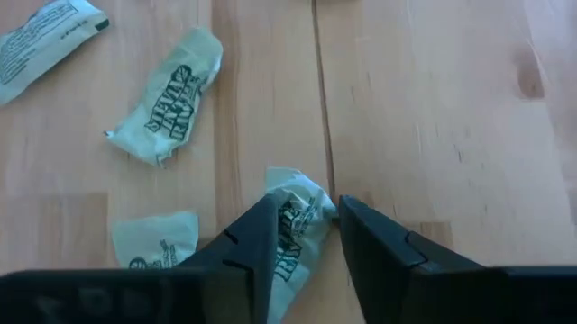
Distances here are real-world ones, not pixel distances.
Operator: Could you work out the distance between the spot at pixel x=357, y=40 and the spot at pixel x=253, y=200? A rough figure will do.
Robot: Around 0.08 m
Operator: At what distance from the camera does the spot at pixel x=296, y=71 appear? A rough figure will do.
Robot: Around 0.12 m
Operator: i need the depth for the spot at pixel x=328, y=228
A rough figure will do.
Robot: Around 0.11 m
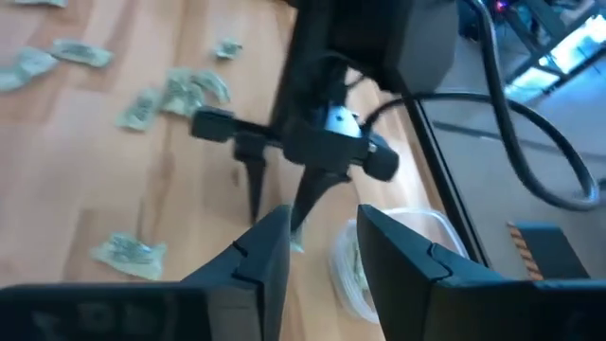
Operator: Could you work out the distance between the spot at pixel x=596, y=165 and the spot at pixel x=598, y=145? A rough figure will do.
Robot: Around 0.35 m
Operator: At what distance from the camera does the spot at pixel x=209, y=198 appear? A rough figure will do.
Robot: Around 0.30 m
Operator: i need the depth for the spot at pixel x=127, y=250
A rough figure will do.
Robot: Around 0.24 m
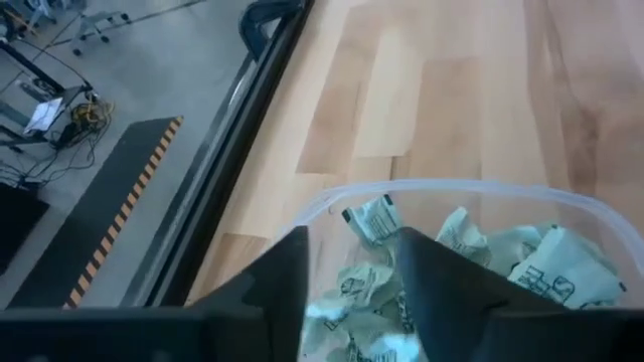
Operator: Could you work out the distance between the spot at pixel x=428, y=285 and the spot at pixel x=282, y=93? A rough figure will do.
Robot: Around 0.27 m
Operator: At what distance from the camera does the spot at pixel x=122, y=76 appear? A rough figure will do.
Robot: Around 2.74 m
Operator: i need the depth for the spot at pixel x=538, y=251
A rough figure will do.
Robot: Around 0.12 m
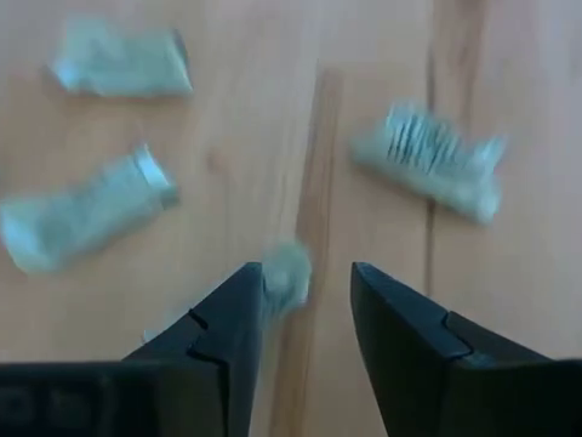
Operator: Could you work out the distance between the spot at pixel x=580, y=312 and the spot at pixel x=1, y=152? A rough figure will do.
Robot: Around 0.21 m
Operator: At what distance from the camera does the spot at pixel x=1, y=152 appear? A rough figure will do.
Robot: Around 0.15 m
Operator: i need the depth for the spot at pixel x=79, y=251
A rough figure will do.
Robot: Around 0.14 m
